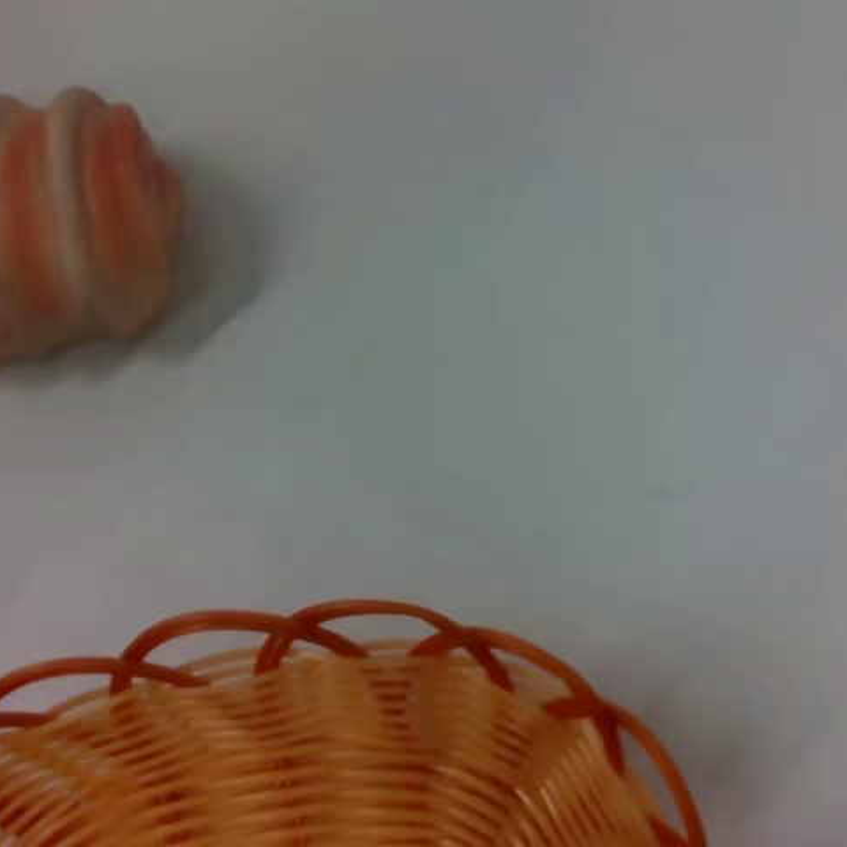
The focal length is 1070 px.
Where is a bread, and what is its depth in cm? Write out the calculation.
Position in the image: (9, 223)
Endpoints: (26, 104), (26, 357)
Size in pixels = 357 - 104 = 253 px
Real size ≈ 6.0 cm
Distance from the camera = focal length × real size / size in pixels = 1070 × 6.0 / 253 = 25.4 cm
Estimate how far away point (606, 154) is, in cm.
26.7
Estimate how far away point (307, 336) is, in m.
0.263
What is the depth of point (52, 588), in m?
0.250
